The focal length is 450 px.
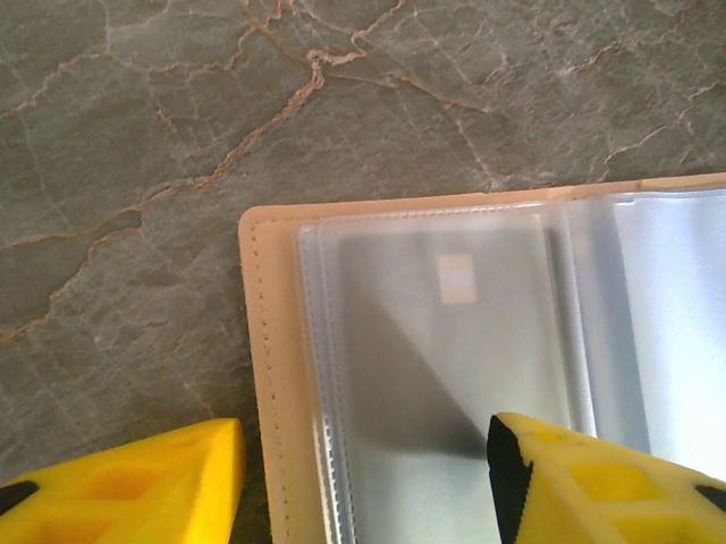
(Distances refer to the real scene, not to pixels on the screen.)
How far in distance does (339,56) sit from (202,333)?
0.073 metres

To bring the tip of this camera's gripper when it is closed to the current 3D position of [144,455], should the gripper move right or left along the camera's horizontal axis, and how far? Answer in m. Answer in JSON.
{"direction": "left", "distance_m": 0.037}

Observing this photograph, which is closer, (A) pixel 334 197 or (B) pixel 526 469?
(B) pixel 526 469

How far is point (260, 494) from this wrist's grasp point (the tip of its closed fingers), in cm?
2.5

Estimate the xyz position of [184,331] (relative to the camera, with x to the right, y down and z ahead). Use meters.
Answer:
(-0.037, 0.013, 0.095)

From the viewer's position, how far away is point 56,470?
0.070 m

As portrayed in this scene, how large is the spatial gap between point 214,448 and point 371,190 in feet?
0.211

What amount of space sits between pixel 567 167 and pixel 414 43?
0.051m

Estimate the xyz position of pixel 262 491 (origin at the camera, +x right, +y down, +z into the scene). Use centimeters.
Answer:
(-2.0, 4.7, 9.5)

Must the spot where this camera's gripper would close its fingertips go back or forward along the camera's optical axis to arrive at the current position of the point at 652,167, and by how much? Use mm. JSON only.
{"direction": "forward", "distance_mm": 28}

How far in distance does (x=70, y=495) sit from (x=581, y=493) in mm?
72

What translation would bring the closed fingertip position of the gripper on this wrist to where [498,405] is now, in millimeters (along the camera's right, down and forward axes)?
(29, -6, 3)

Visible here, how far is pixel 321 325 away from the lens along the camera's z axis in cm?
9.1

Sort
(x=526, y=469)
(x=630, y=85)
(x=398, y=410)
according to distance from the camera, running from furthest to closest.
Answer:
(x=630, y=85) > (x=398, y=410) > (x=526, y=469)

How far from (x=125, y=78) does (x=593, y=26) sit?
0.122m

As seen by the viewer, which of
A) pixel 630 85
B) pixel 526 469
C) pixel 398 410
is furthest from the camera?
pixel 630 85

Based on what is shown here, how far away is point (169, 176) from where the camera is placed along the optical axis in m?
0.098

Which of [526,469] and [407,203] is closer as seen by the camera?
[526,469]

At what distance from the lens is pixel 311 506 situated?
0.289 ft

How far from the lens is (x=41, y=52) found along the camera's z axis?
95 millimetres

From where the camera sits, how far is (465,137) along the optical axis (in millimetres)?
112

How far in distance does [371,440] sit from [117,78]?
0.314 feet

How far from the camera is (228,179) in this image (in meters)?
0.100

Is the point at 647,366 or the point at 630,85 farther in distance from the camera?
the point at 630,85

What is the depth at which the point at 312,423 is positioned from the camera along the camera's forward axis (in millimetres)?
90

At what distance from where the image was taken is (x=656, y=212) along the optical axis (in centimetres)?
10.7

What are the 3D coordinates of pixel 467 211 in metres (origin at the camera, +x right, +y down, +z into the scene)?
(0.025, -0.014, 0.100)
